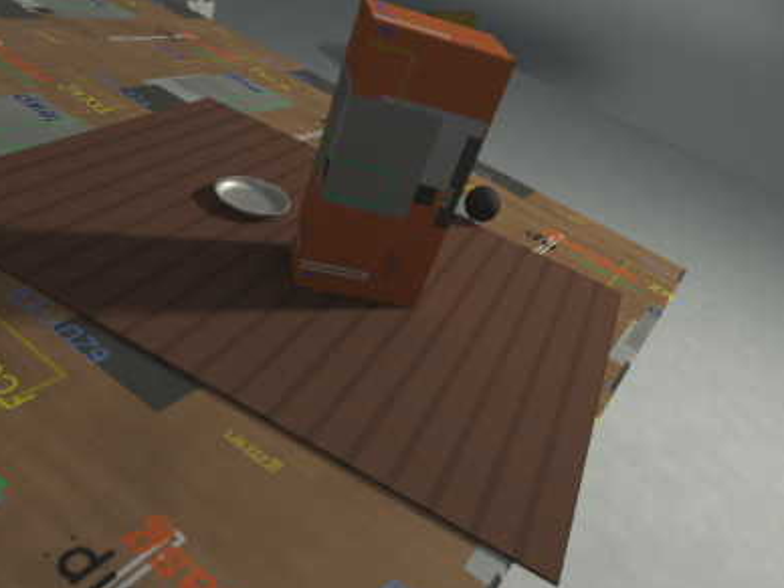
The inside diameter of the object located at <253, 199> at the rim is 49 mm.
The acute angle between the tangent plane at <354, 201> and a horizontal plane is 90 deg.
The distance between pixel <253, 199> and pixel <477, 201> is 184 mm.
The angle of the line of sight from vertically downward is 59 deg.
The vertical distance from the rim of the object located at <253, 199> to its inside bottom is 6 mm.
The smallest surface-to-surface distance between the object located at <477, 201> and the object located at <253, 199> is 156 mm.
